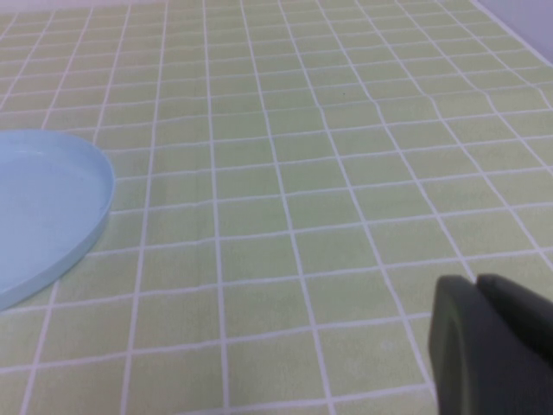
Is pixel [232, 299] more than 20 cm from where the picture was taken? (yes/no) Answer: Yes.
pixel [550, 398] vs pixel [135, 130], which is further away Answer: Pixel [135, 130].
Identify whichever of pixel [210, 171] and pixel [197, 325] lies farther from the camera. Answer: Pixel [210, 171].
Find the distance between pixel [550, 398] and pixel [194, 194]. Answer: ~33.2 cm.
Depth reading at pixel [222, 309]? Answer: ~29.9 cm.
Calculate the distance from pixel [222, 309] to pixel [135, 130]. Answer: ~21.6 cm.
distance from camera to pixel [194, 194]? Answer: ~37.9 cm.
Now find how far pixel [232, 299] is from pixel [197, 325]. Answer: ~2.6 cm.
